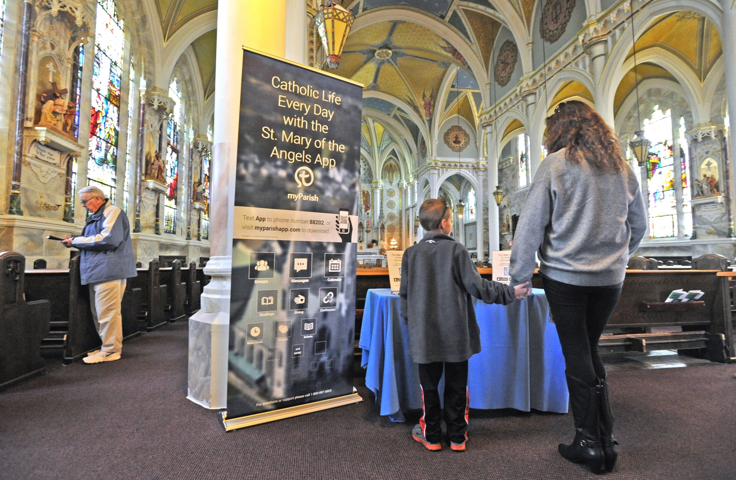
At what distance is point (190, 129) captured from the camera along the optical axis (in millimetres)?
14234

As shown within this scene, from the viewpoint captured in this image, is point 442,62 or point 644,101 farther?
point 442,62

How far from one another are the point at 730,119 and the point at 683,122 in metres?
8.09

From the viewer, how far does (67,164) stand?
7090 millimetres

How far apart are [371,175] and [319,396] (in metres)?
29.1

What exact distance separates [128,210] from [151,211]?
3.07ft

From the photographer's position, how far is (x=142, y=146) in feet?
34.1

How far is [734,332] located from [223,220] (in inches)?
264

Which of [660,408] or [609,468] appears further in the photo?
[660,408]

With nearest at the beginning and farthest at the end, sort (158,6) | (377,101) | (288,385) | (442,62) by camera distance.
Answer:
(288,385) → (158,6) → (442,62) → (377,101)

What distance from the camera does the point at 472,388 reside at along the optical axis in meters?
2.48

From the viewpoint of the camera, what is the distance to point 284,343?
2.39 meters

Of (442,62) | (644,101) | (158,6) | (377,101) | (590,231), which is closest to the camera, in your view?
(590,231)

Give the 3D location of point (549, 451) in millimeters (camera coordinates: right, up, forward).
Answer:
(978, -1141, 2008)

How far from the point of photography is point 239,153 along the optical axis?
7.21 feet

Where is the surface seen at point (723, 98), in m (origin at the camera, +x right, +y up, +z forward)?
(10.55, 4.19, 11.03)

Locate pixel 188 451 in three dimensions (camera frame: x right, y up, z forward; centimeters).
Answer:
(-96, -113, 199)

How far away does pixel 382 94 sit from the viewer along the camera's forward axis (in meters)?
20.6

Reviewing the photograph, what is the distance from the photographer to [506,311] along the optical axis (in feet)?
8.19

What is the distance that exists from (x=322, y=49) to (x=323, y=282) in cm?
770

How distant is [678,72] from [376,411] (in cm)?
1456

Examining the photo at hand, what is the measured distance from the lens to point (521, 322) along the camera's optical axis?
8.23ft

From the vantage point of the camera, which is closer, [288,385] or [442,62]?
[288,385]
